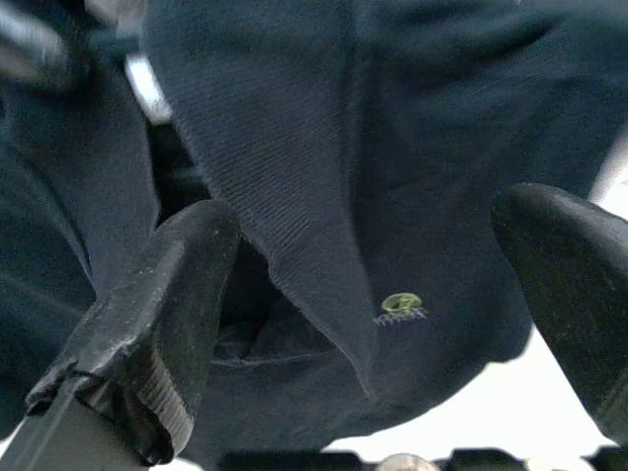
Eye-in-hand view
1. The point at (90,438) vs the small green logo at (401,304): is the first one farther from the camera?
No.
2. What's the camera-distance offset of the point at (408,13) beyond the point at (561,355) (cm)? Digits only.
3.1
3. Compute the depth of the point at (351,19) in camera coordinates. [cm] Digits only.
11.2
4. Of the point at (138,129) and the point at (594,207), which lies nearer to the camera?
point at (594,207)
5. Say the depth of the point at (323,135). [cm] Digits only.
12.2
